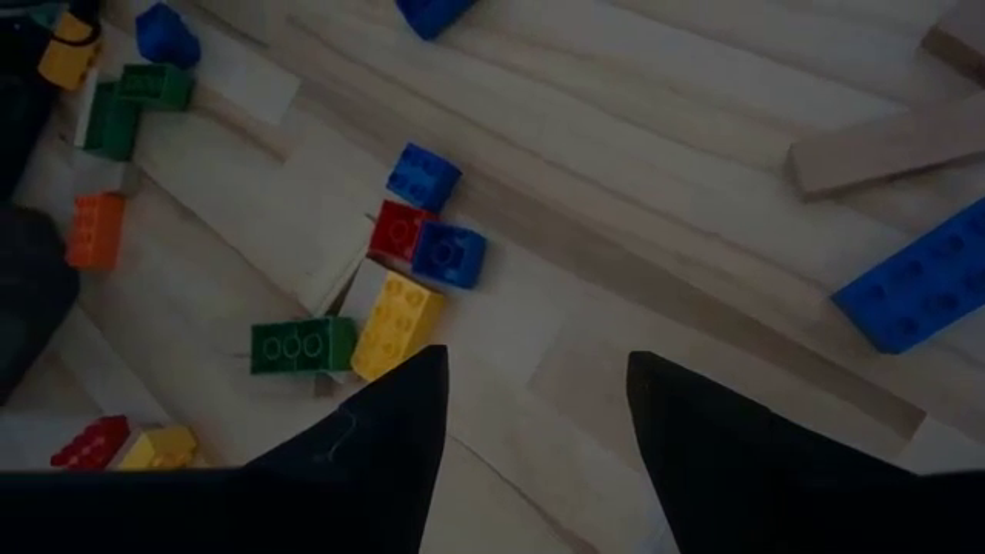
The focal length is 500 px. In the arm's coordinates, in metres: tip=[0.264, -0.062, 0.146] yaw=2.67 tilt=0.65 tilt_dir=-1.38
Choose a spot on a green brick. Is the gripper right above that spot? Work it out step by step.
Green brick: at (302, 345)
Spot straight below the gripper: (651, 356)
Error right in the image: about -0.192 m
Error up in the image: about 0.005 m
Image right, in the arm's axes = (cos(yaw), sin(yaw)) = (cos(2.67), sin(2.67)) = (-0.891, 0.454)
Image up, in the arm's axes = (-sin(yaw), cos(yaw)) = (-0.454, -0.891)
Move = error right * image right + error up * image up = -0.192 * (-0.891, 0.454) + 0.005 * (-0.454, -0.891) = (0.169, -0.092) m
New position = tip + move = (0.264, -0.062) + (0.169, -0.092) = (0.433, -0.154) m
Length of the move = sqrt(0.169^2 + (-0.092)^2) = 0.192 m
Lined up (within 0.02 m)? 0.192 >= 0.02, so no
